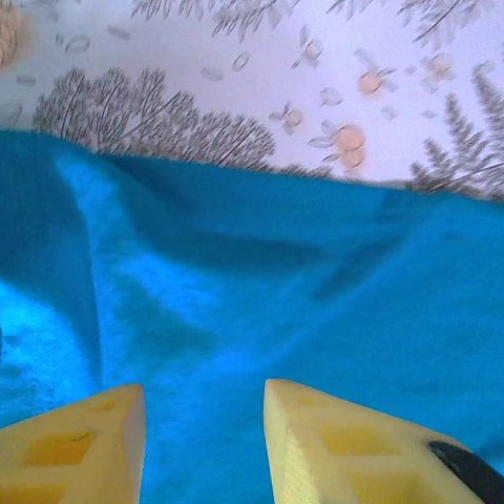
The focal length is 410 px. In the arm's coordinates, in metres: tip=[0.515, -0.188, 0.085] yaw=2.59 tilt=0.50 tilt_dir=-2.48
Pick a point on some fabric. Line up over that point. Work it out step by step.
Fabric: pixel (197, 282)
Spot straight below the gripper: (174, 347)
Error right in the image: about 0.009 m
Error up in the image: about 0.024 m
Image right, in the arm's axes = (cos(yaw), sin(yaw)) = (cos(2.59), sin(2.59)) = (-0.852, 0.524)
Image up, in the arm's axes = (-sin(yaw), cos(yaw)) = (-0.524, -0.852)
Move = error right * image right + error up * image up = 0.009 * (-0.852, 0.524) + 0.024 * (-0.524, -0.852) = (-0.020, -0.016) m
New position = tip + move = (0.515, -0.188) + (-0.020, -0.016) = (0.495, -0.204) m
Distance to move = sqrt((-0.020)^2 + (-0.016)^2) = 0.026 m
Lined up before the move (within 0.02 m)? 0.026 >= 0.02, so no
